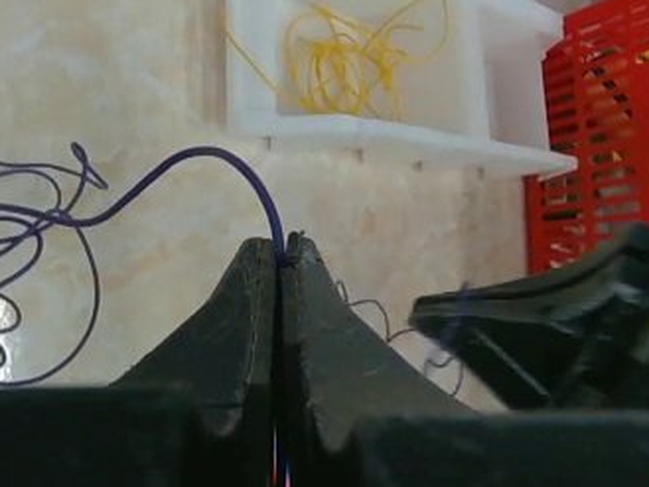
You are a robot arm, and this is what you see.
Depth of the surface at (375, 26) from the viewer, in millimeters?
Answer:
559 millimeters
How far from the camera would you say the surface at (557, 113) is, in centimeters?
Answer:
70.2 centimeters
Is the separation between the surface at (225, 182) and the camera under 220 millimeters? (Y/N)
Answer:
N
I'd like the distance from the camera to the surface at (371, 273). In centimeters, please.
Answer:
56.1 centimeters
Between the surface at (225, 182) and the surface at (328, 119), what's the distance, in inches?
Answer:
3.1 inches
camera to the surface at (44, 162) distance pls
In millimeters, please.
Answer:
380 millimeters
